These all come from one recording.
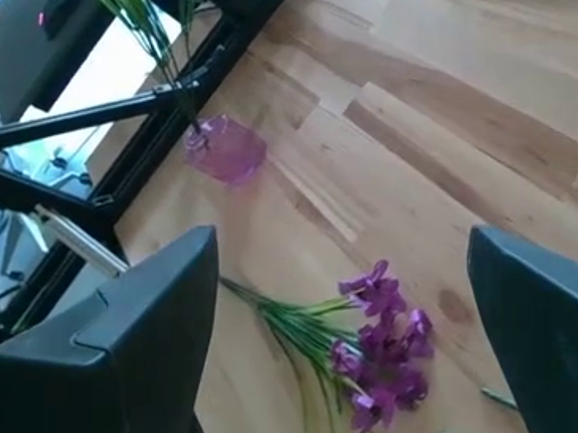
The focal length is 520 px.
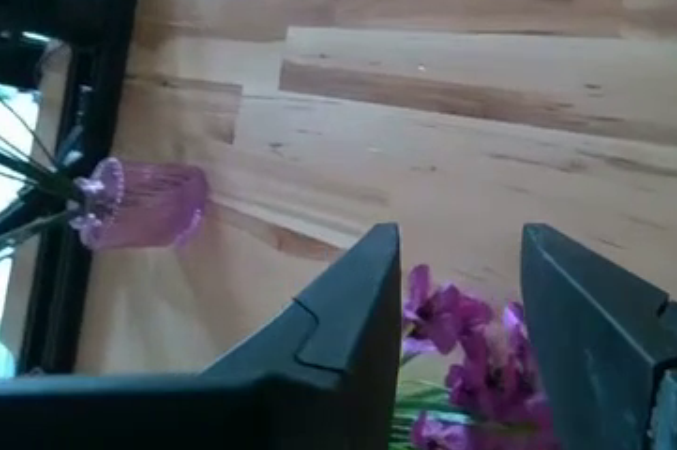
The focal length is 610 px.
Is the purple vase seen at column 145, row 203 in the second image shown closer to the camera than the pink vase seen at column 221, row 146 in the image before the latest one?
yep
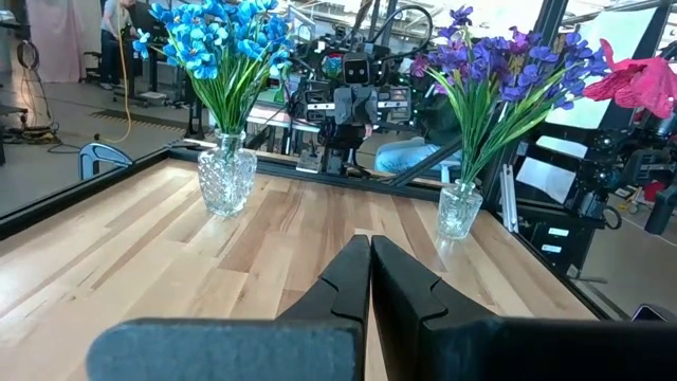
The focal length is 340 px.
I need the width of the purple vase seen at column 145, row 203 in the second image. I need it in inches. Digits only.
3.2
